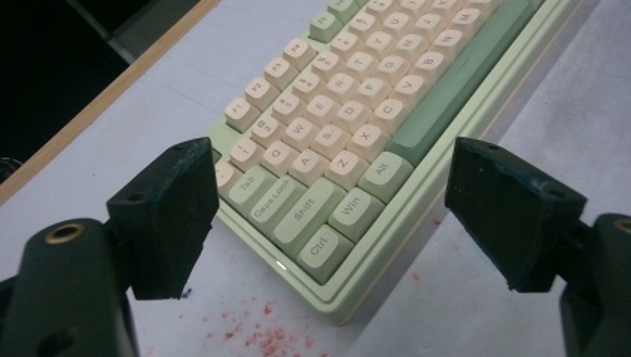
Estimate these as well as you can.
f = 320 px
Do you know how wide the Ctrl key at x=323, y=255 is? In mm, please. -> About 22 mm.
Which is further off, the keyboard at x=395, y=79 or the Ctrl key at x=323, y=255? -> The keyboard.
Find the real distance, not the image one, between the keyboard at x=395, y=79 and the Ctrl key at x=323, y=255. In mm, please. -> About 107 mm.
